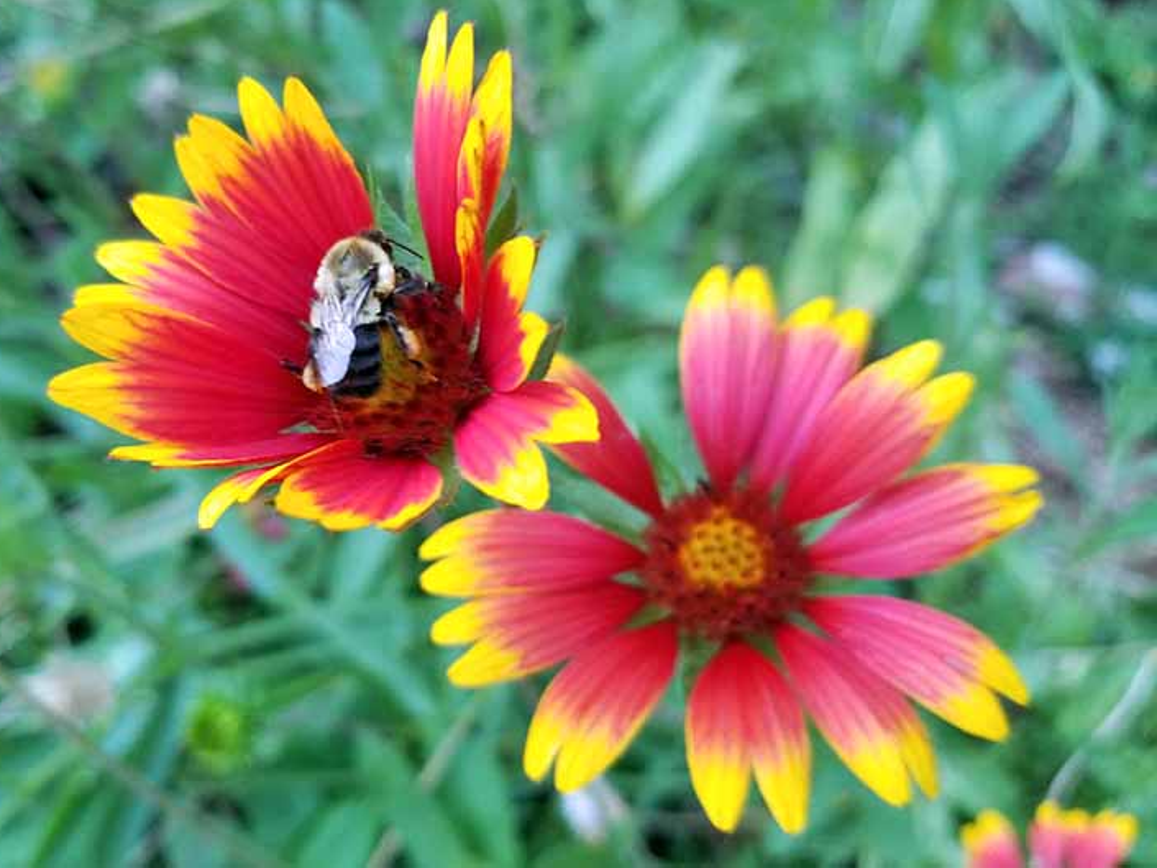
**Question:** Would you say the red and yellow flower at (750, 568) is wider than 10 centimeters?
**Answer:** No.

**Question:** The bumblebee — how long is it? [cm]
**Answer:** Approximately 1.6 centimeters.

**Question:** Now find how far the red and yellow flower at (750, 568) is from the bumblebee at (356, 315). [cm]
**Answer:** Approximately 4.8 centimeters.

